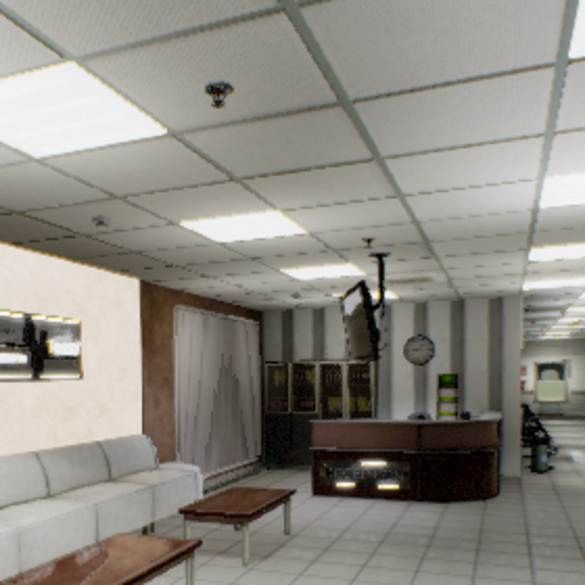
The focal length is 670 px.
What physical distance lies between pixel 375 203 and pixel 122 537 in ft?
11.5

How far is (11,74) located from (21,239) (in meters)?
3.66

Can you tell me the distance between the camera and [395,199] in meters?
5.80

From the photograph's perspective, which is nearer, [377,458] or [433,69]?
[433,69]

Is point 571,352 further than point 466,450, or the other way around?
point 571,352

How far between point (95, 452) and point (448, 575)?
4220 millimetres

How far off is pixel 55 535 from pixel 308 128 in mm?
4219

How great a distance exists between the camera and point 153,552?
187 inches

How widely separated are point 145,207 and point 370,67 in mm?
2754

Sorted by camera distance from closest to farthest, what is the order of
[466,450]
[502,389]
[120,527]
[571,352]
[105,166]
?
[105,166], [120,527], [466,450], [502,389], [571,352]

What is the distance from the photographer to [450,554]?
6846 mm

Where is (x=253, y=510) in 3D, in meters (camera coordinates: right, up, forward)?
(-0.39, -2.20, 6.43)

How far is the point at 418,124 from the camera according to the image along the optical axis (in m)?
4.17

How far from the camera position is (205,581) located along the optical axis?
5.71 metres

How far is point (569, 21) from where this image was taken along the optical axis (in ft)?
10.4

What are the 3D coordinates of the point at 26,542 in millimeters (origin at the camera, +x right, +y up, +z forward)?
(-2336, -2186, 5340)

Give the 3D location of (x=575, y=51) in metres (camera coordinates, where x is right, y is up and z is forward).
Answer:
(1.22, 1.02, 3.41)

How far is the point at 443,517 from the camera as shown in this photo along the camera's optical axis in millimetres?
8759

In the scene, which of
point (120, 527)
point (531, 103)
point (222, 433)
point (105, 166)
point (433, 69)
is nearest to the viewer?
point (433, 69)

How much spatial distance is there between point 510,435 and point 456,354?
180cm

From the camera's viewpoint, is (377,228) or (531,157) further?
(377,228)

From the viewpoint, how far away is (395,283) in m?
10.3

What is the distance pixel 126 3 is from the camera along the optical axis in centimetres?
272
